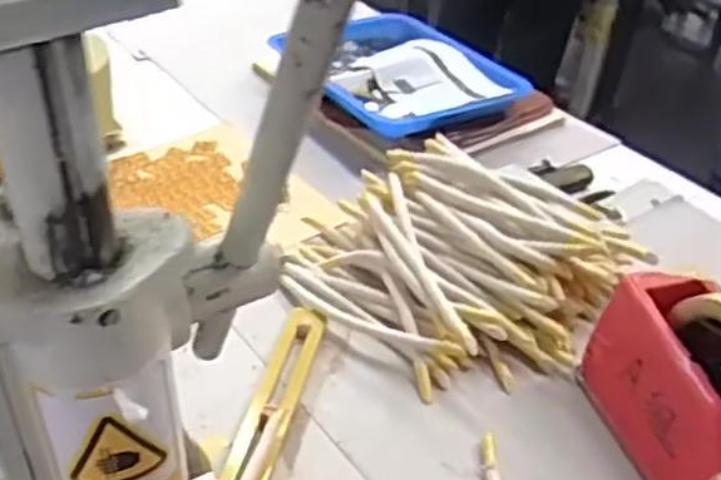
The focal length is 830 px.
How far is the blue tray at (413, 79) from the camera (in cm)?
103.3
